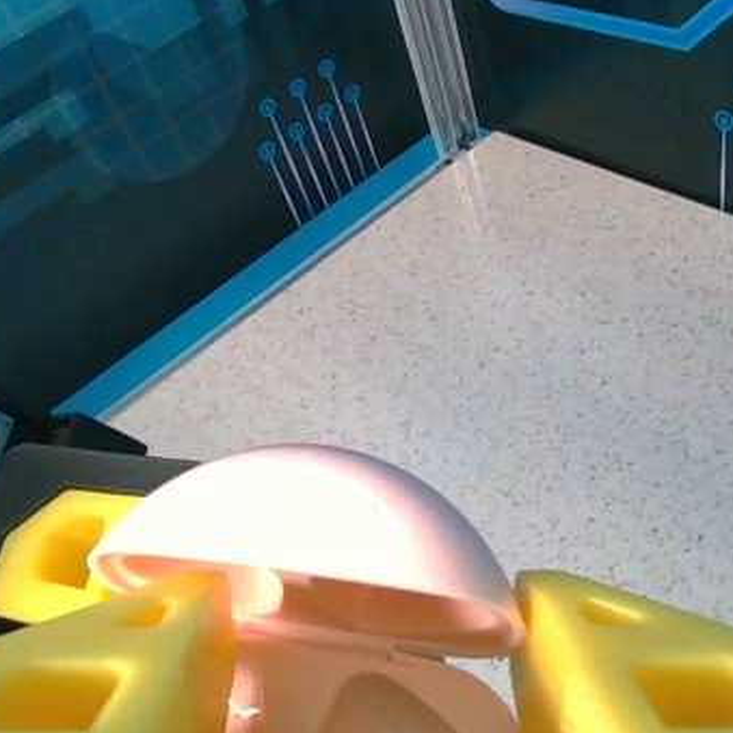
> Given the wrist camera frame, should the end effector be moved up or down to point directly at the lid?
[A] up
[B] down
A
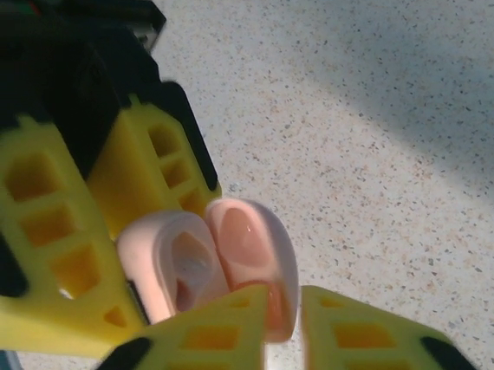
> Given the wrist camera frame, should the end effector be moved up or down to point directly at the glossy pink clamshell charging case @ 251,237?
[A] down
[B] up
B
